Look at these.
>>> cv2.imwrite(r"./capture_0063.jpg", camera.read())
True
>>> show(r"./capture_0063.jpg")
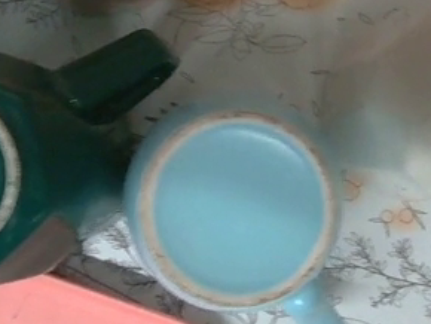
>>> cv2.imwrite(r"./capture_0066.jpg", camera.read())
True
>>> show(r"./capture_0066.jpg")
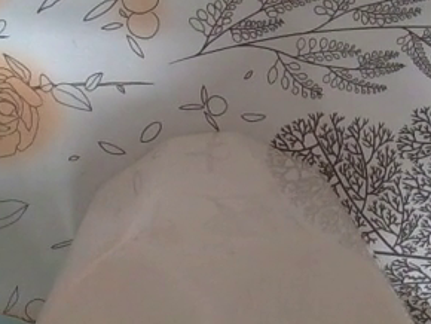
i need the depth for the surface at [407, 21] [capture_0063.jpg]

190 millimeters

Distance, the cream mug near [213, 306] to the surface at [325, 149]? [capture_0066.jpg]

102 millimeters

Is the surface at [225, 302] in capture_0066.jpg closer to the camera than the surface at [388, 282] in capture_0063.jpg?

yes

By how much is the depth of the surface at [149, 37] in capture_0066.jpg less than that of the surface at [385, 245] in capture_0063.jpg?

108 millimeters

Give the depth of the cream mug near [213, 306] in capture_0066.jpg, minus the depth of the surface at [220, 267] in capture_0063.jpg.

-92 millimeters

